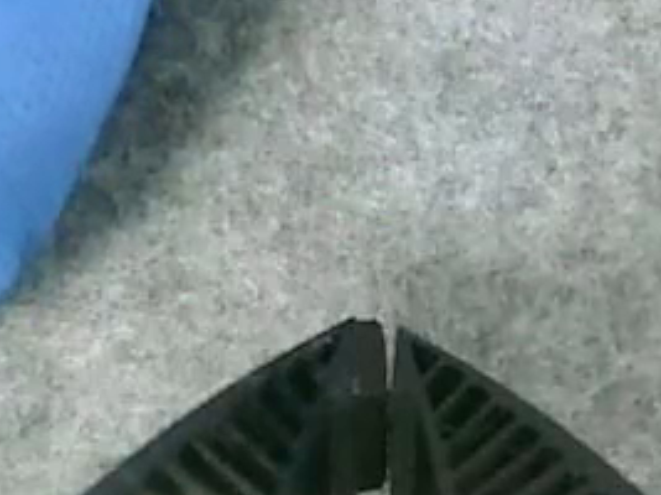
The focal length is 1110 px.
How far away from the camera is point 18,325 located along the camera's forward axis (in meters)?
0.145

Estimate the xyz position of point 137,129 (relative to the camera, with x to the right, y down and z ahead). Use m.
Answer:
(-0.024, -0.015, 0.145)

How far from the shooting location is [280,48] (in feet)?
0.471

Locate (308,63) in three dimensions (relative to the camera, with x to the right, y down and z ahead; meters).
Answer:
(-0.003, -0.024, 0.143)

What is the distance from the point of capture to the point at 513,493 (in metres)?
0.099

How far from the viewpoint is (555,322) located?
0.458 feet

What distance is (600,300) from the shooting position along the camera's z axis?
139mm

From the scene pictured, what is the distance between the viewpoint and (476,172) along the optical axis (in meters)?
0.141

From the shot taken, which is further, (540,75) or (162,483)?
(540,75)

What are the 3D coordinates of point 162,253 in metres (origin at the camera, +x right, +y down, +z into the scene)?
(-0.021, 0.001, 0.144)

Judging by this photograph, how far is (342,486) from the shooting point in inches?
4.66

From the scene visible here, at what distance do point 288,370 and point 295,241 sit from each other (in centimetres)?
2.7

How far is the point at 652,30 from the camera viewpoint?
14.0 cm

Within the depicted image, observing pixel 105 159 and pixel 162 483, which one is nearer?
pixel 162 483

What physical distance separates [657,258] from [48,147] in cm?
7.4

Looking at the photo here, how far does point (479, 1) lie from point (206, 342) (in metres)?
0.056

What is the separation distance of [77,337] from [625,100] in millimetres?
75

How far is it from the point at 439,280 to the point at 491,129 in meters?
0.020

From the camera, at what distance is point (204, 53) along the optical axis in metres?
0.144
